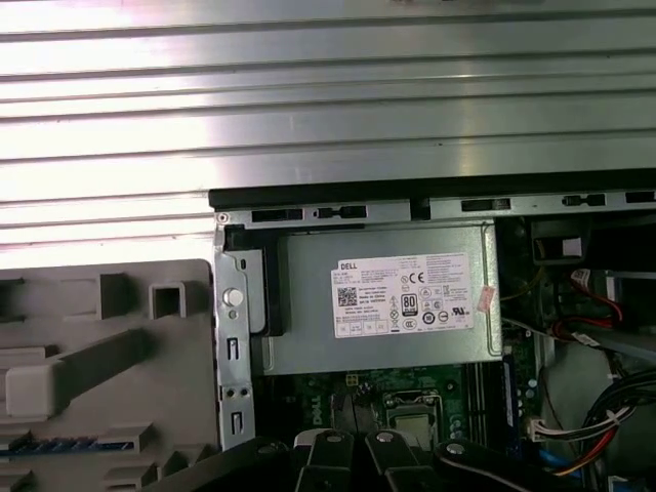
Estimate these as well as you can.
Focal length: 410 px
Q1. I'd like the distance from the camera to the spot at column 319, row 311. No need to be exact.
A1. 9 inches

Q2. I'd like the distance from the camera to the spot at column 588, row 472. No need to be exact.
A2. 13 inches

Q3. I'd like the distance from the camera to the spot at column 545, row 380. No need to be exact.
A3. 15 inches

Q4. I'd like the distance from the camera to the spot at column 83, row 301. No need to be exact.
A4. 15 inches

Q5. I'd like the distance from the camera to the spot at column 169, row 380. No need to be exact.
A5. 15 inches

Q6. I'd like the distance from the camera to the spot at column 442, row 220. No need to be exact.
A6. 9 inches

Q7. How far does the spot at column 402, row 268 lie from the point of view of this shot? No need to be exact.
A7. 9 inches

Q8. The spot at column 545, row 380 to the spot at column 442, row 220, how far? No need to be exact.
A8. 10 inches

